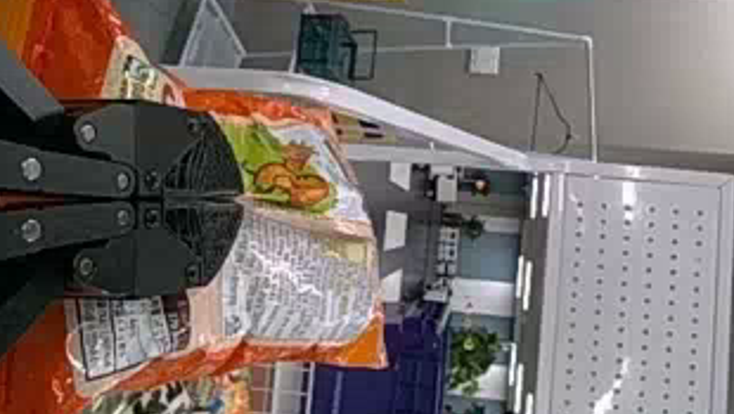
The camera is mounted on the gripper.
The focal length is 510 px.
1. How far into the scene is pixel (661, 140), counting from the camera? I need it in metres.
Around 1.996 m.
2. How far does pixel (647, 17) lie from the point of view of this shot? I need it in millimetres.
Around 2037 mm.
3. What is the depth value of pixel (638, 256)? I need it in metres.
Around 0.513 m.
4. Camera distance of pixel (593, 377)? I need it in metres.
Around 0.518 m.
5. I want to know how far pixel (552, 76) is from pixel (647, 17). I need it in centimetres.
Around 46.7 cm.
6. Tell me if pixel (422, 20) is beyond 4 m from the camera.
No.
